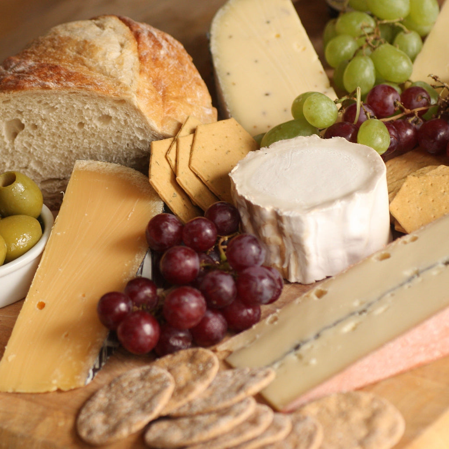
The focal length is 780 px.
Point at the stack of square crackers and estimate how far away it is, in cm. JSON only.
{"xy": [198, 165], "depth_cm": 48.7}
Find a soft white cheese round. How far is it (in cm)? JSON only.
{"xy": [313, 204], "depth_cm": 42.5}
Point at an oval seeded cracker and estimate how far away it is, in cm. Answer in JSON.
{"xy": [227, 390], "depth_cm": 36.2}
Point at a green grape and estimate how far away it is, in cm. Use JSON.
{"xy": [288, 131], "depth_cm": 51.4}
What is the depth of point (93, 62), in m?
0.514
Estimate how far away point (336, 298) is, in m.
0.407
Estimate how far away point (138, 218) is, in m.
0.476
